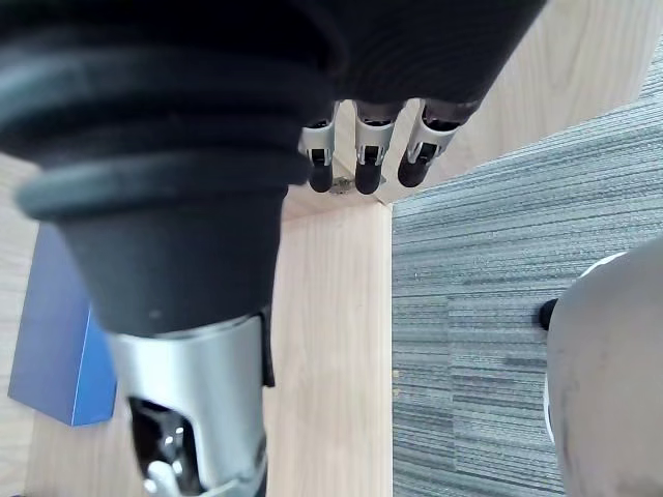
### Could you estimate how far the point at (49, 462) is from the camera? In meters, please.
I'd say 0.406m.

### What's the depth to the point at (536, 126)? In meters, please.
About 0.504m from the camera.

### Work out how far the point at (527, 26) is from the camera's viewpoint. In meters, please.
Approximately 0.066m.

